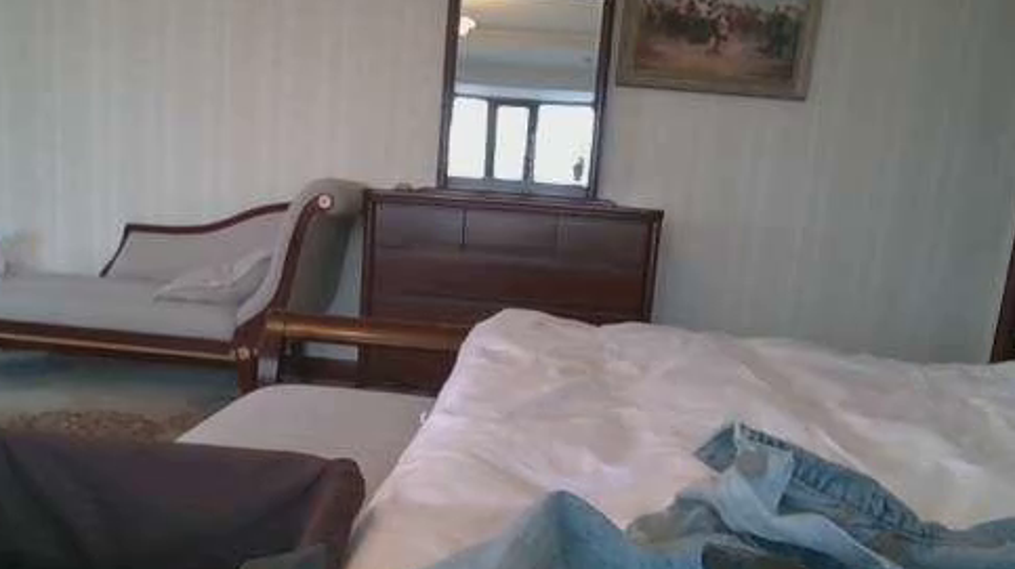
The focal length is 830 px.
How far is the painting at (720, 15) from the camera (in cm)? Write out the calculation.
Real span ≈ 79.9 cm
Opposite edges: (625, 8), (818, 23)
Apparent span = √((818 - 625)² + (23 - 8)²) = 194 px
Distance from the camera = focal length · real span / apparent span = 830 · 79.9 / 194 = 341.8 cm
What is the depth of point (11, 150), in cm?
375.7
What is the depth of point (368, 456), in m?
1.32
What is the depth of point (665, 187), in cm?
359.7
